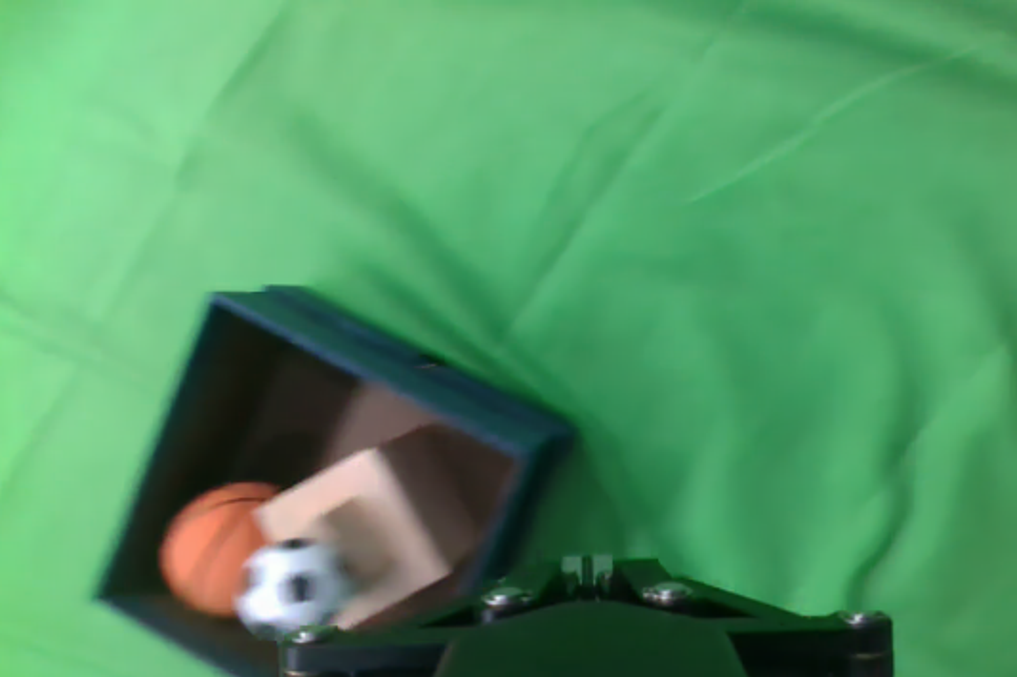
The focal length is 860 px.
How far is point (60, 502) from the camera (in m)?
0.449
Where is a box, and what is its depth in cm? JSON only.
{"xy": [306, 388], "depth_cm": 42.0}
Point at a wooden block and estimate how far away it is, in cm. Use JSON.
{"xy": [378, 506], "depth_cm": 35.3}
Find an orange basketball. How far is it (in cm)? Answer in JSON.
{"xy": [212, 536], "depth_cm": 36.9}
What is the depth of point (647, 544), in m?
0.402
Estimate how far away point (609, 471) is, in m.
0.404
